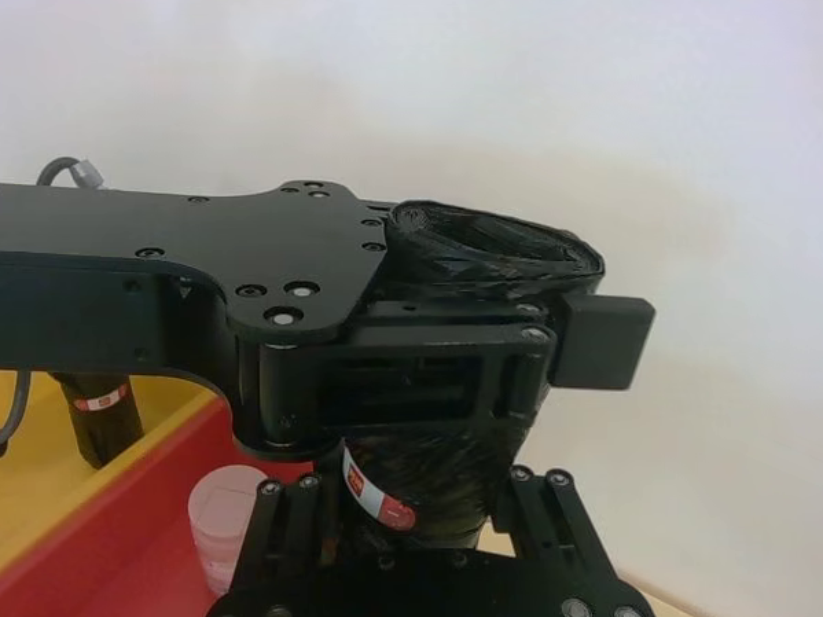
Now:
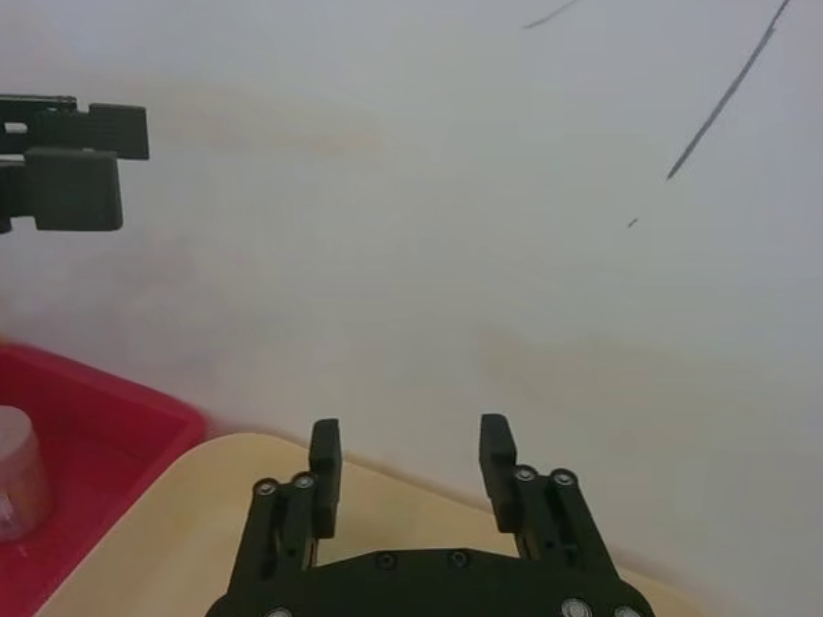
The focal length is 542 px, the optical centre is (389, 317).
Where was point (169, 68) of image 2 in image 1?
[487, 142]
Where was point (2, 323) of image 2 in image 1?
hidden
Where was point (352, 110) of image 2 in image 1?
[726, 205]
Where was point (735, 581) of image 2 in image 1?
out of view
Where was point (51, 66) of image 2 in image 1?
[348, 135]
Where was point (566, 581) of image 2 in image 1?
on the gripper
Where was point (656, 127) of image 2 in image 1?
out of view
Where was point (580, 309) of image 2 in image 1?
out of view
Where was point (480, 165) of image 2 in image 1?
out of view
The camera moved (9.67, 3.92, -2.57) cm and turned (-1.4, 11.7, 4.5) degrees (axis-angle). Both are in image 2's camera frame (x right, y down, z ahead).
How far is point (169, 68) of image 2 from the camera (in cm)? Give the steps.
In image 1: (487, 142)
Lens distortion: small
With the camera's turn undone = (487, 142) rotated by (1.4, -11.7, -4.5) degrees = (361, 127)
Parallax in x = 361 - 169 = 192 px
Pixels from centre = 361 - 389 = -28 px
Depth = (focal length * move right - pixels from centre * move ahead) / parallax = (542 * 9.67 - (-28) * (-2.57)) / 192 = (5241.14 - 71.96) / 192 = 5169.18 / 192 = 26.9 cm
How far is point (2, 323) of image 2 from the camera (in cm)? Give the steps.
In image 1: hidden, so can't triangulate
Depth: about 40.6 cm
